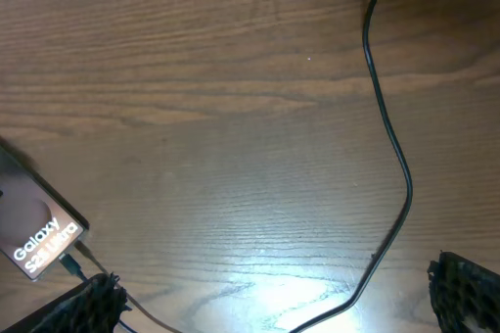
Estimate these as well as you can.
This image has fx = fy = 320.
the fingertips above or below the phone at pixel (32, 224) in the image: below
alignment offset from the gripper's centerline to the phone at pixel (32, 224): left 26.8 cm, down 13.2 cm
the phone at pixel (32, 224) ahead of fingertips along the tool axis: 23.4 cm
